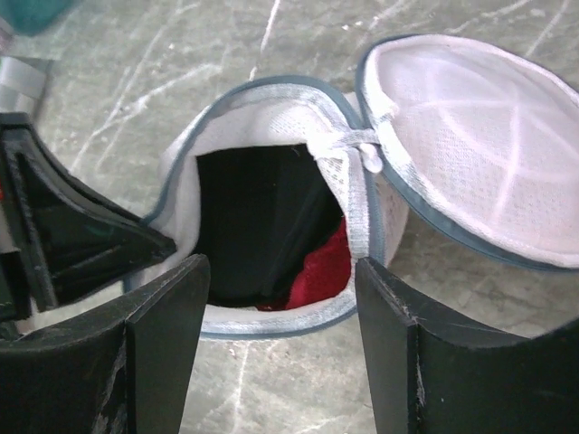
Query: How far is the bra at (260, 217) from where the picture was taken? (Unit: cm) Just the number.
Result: 24.2
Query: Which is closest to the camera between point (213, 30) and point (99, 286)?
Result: point (99, 286)
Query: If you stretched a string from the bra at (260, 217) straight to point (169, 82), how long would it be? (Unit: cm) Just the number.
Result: 20.5
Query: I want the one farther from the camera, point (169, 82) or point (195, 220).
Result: point (169, 82)
